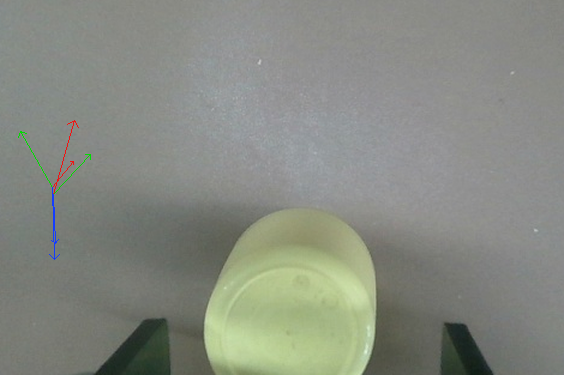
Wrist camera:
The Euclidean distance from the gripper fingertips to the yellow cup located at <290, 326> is eighteen millimetres.
